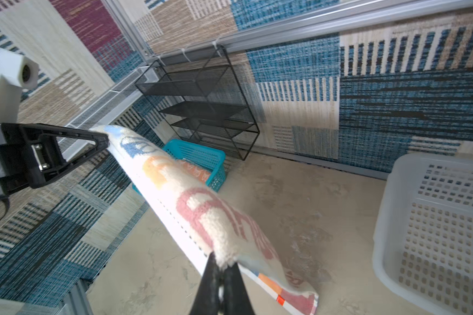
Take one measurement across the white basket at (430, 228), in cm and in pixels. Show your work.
Actual size ~ 26.6 cm
Opposite edges: (429, 154), (429, 311)
Size in pixels = 311 - 154 = 157 px
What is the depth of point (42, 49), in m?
0.524
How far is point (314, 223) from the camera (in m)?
0.478
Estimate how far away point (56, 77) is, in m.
0.556
